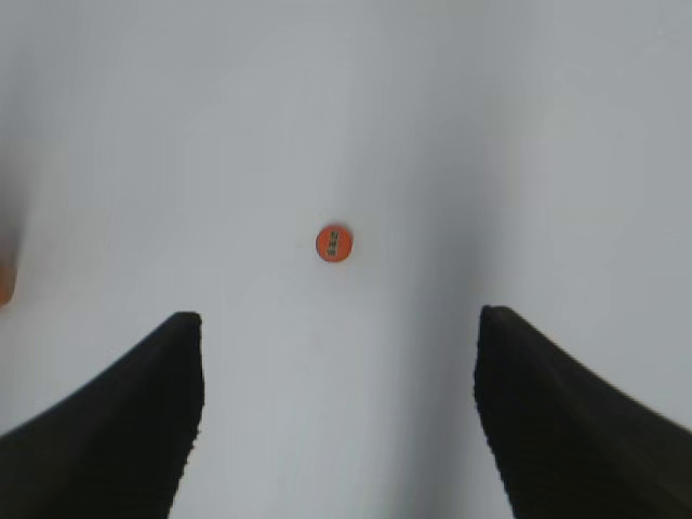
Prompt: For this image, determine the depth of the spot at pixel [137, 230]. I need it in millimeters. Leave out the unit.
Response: 434

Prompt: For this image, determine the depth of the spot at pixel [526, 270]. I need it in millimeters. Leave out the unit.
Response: 426

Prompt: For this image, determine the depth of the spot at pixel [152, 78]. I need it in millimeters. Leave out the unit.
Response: 444

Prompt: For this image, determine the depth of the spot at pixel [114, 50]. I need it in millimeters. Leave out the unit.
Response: 446

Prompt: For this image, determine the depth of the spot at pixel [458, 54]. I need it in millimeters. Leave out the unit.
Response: 442

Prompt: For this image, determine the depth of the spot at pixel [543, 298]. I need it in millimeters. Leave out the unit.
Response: 424

